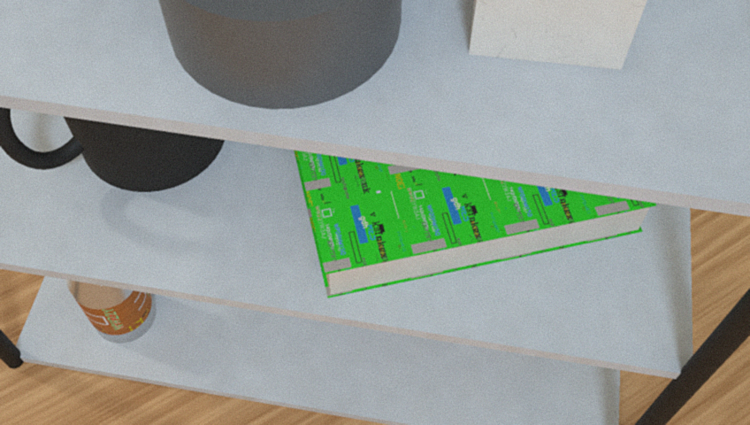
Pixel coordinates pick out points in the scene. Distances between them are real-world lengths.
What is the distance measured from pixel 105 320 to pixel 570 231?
1.056 ft

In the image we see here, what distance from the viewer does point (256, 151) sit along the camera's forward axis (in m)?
0.519

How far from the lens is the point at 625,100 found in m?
0.337

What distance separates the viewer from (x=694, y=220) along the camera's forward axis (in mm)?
691

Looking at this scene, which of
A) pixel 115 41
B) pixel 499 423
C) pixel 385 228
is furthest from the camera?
pixel 499 423

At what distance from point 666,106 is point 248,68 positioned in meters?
0.162

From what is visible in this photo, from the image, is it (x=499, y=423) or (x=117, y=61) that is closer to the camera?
(x=117, y=61)

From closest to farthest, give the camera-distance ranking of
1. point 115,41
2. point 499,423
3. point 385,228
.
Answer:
point 115,41
point 385,228
point 499,423

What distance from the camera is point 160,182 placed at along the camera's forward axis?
498 millimetres

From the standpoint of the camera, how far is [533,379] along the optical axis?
0.612 metres

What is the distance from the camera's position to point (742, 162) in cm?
32.2

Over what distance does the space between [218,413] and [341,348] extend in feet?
0.323

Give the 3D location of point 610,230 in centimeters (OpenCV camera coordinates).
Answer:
(13.2, 1.0, 48.3)

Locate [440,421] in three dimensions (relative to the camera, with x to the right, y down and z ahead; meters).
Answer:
(0.046, 0.145, 0.596)

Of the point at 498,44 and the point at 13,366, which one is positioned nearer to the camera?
the point at 498,44

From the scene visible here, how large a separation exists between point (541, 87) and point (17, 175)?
1.070 ft

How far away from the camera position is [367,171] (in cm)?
47.7

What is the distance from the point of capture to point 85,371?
620 mm

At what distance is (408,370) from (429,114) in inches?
12.60

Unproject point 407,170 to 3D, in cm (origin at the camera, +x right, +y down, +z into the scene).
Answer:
(1.8, -2.3, 47.7)

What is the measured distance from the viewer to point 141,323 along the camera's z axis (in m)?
0.617

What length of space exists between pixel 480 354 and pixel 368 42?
0.351 meters

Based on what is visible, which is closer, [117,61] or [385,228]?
[117,61]
